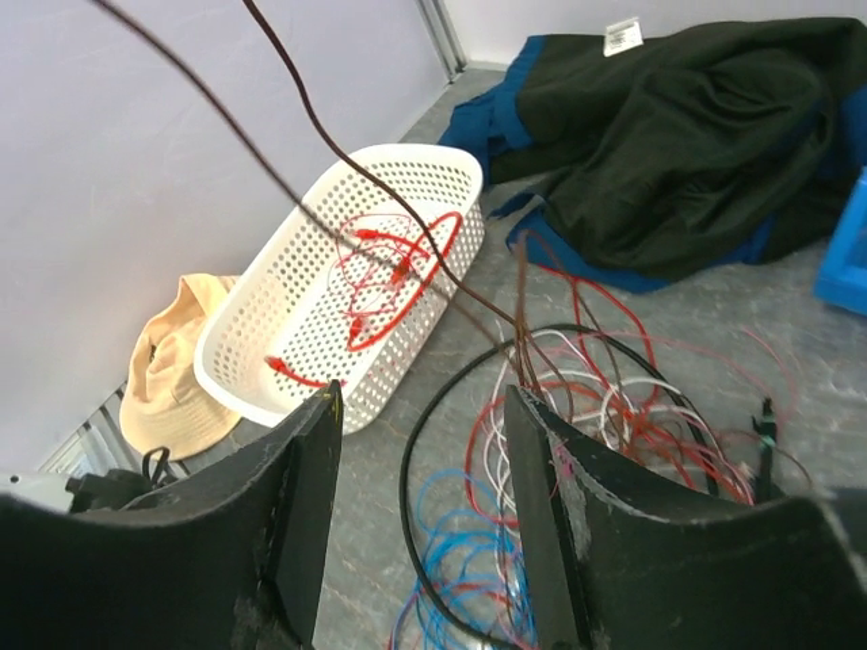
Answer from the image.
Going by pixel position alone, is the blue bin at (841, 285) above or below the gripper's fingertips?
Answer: above
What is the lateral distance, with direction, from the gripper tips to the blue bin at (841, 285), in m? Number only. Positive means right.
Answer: 0.298
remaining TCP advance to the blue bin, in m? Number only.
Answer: 0.184
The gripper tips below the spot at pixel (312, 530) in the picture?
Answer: no
